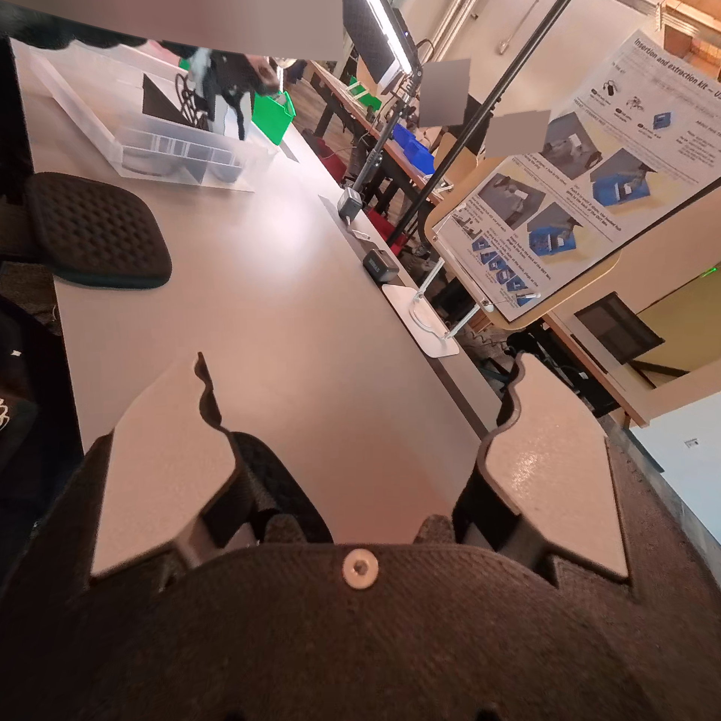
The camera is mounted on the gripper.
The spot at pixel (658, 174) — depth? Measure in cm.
Approximately 48.4 centimeters.
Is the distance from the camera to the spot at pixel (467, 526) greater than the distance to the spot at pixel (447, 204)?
No.
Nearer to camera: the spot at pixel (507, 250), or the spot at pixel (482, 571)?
The spot at pixel (482, 571) is closest.
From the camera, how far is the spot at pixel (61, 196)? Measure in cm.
Around 35.9 centimeters.
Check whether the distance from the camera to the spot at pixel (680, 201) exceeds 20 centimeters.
Yes.
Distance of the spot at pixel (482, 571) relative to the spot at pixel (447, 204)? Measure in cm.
Just about 75.5 centimeters.
